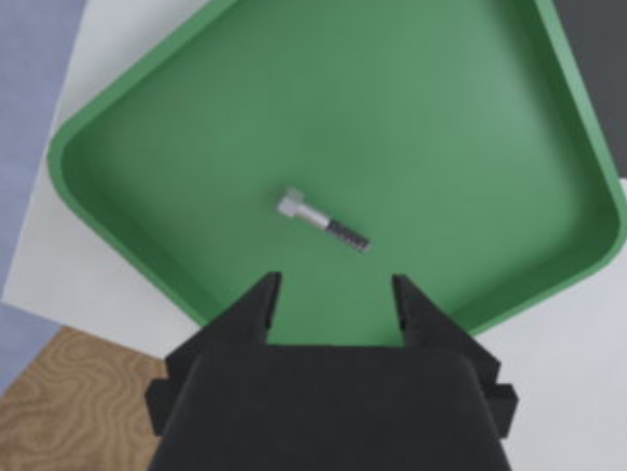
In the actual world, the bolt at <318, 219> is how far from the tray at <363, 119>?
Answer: 0.050 metres
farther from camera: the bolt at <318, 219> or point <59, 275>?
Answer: Point <59, 275>
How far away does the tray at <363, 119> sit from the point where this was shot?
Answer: 0.180 metres
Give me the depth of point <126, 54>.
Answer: 0.175 metres
